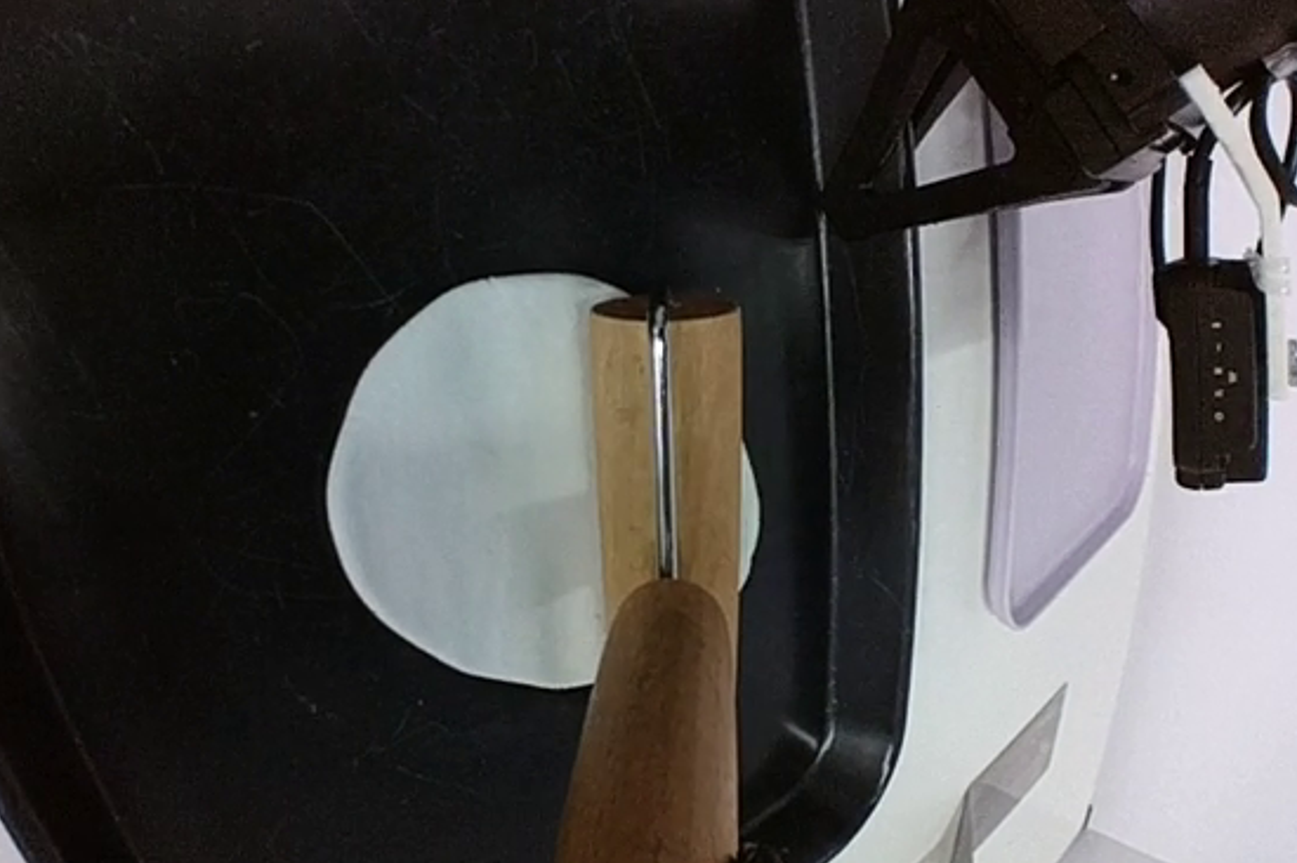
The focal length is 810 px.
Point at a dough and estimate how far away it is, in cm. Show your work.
Pixel: (458, 489)
Endpoints: (461, 671), (480, 280)
Span in the image = √((480 − 461)² + (671 − 280)²) = 391 px
Actual span ≈ 8.3 cm
Depth = focal length × actual span ÷ span in the image = 810 × 8.3 ÷ 391 = 17.2 cm
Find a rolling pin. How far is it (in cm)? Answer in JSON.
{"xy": [647, 842], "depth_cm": 8.5}
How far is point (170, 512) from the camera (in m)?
0.128
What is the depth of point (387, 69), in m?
0.135
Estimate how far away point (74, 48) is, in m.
0.099
